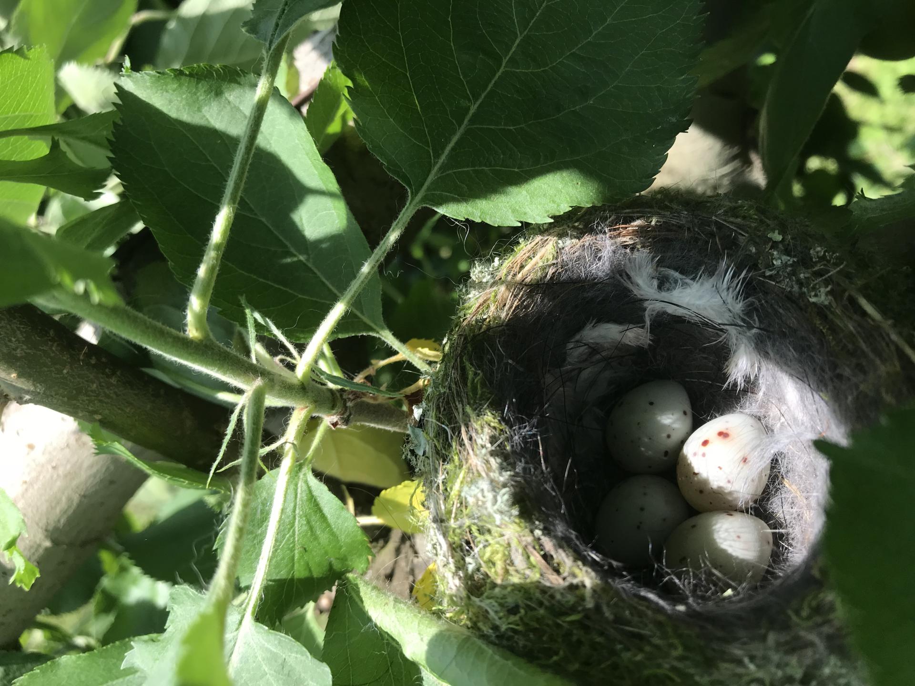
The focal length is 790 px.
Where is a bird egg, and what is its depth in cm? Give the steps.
Pixel: (639, 519)
Edges: (606, 555), (671, 483)
Span in the image = sqrt((671 - 606)^2 + (555 - 483)^2) = 97 px
Actual span ≈ 1.6 cm
Depth = focal length * actual span / span in the image = 790 * 1.6 / 97 = 13.0 cm
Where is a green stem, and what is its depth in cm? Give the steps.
Pixel: (231, 197)
Edges: (190, 335), (286, 35)
Span in the image = sqrt((286 - 190)^2 + (335 - 35)^2) = 315 px
Actual span ≈ 3.9 cm
Depth = focal length * actual span / span in the image = 790 * 3.9 / 315 = 9.8 cm
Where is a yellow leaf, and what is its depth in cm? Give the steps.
Pixel: (360, 456)
Edges: (302, 446), (405, 463)
Span in the image = sqrt((405 - 302)^2 + (463 - 446)^2) = 104 px
Actual span ≈ 2.1 cm
Depth = focal length * actual span / span in the image = 790 * 2.1 / 104 = 16.0 cm
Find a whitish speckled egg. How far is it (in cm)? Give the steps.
Pixel: (721, 546)
Edges: (664, 543), (771, 548)
Span in the image = sqrt((771 - 664)^2 + (548 - 543)^2) = 107 px
Actual span ≈ 1.7 cm
Depth = focal length * actual span / span in the image = 790 * 1.7 / 107 = 12.6 cm
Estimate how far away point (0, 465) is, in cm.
14.1
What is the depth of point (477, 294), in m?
0.121
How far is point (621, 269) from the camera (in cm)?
12.2
